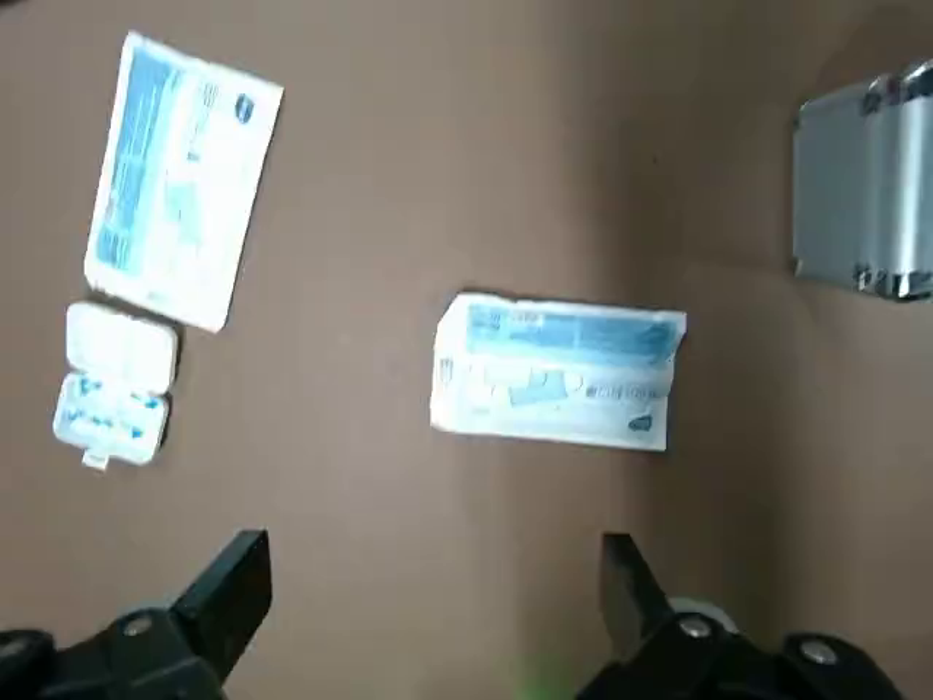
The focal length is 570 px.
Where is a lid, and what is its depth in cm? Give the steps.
Pixel: (121, 349)
Endpoints: (66, 330), (174, 365)
Apparent size = √((174 − 66)² + (365 − 330)²) = 114 px
True size ≈ 11.7 cm
Distance = focal length × true size / apparent size = 570 × 11.7 / 114 = 58.5 cm
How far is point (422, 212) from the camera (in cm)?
54.5
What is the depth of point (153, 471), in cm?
62.8
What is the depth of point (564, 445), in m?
0.60
